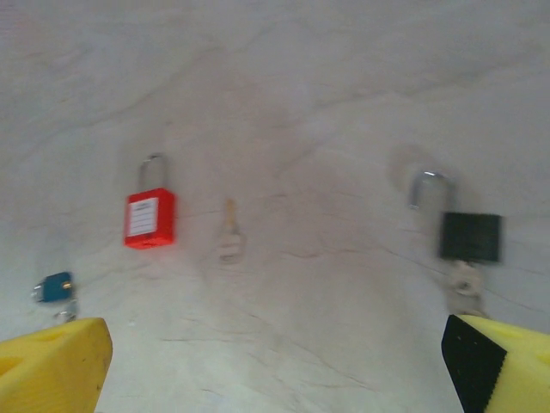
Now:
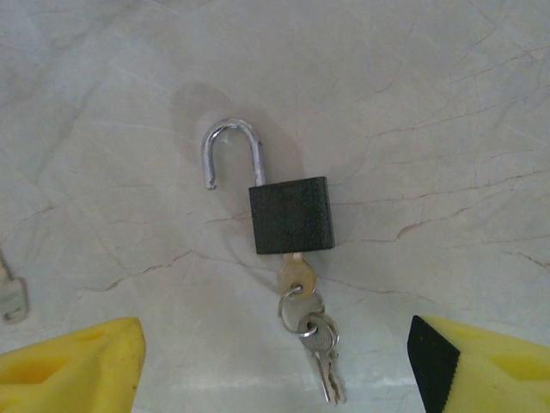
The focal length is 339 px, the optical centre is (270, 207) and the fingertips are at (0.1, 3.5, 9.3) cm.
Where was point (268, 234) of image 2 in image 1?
[453, 242]
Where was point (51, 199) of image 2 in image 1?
[284, 190]
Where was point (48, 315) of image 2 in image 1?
[253, 265]
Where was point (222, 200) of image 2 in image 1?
[414, 218]
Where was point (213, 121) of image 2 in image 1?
[420, 169]
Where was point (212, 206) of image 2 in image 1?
[406, 220]
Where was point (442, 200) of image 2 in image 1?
out of view
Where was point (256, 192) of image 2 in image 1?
[449, 215]
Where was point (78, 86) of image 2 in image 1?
[326, 128]
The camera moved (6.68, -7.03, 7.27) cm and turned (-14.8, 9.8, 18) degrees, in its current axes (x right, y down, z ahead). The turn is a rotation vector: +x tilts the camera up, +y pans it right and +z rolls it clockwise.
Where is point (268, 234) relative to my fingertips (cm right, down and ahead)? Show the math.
Same point in image 1: (453, 242)
Lens distortion: small
Without the rotation = (453, 242) rotated by (14.8, -9.8, -18) degrees = (376, 109)
Parallax in y = 109 - 234 = -125 px
Pixels from centre = 109 - 207 = -98 px
Depth = (focal length * move down - pixels from centre * move ahead) / parallax = (339 * (-7.03) - (-98) * 7.27) / (-125) = (-2383.17 - (-712.46)) / (-125) = -1670.71 / (-125) = 13.4 cm
Right of the camera = (x - centre x) * depth / focal length = (268 - 270) * 13.4 / 339 = -0.1 cm
Down from the camera = (y - centre y) * depth / focal length = (234 - 207) * 13.4 / 339 = 1.1 cm
Offset = (right, down, depth) - fingertips = (-0.1, 1.1, 13.4) - (0.1, 3.5, 9.3) = (-0.2, -2.4, 4.1) cm
Would the fingertips close on that exact spot? no
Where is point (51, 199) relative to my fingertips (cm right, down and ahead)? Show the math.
Same point in image 1: (284, 190)
Lens distortion: small
Without the rotation = (284, 190) rotated by (14.8, -9.8, -18) degrees = (205, 105)
Parallax in x = 205 - 51 = 154 px
Pixels from centre = 205 - 270 = -65 px
Depth = (focal length * move right - pixels from centre * move ahead) / parallax = (339 * 6.68 - (-65) * 7.27) / 154 = (2264.52 - (-472.55)) / 154 = 2737.07 / 154 = 17.8 cm
Right of the camera: about -11.7 cm
Down from the camera: about -0.4 cm
Offset = (right, down, depth) - fingertips = (-11.7, -0.4, 17.8) - (0.1, 3.5, 9.3) = (-11.8, -3.9, 8.5) cm
Would the fingertips close on that exact spot? no
